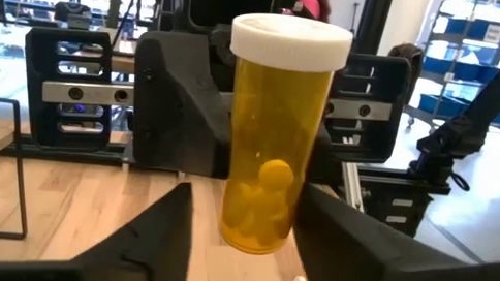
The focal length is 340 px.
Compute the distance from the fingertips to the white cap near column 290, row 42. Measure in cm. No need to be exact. Around 6 centimetres.
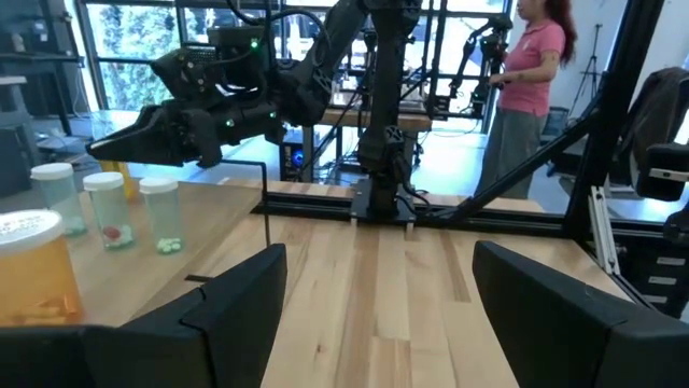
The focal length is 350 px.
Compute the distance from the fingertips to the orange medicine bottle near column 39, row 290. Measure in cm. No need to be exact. Around 20 centimetres.
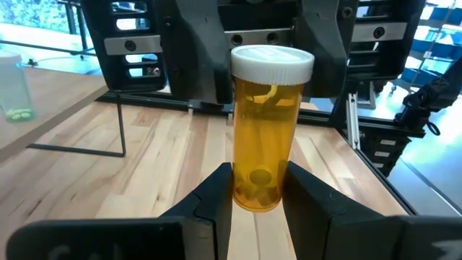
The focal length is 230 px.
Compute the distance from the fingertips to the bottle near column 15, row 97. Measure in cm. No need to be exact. Around 25 centimetres.
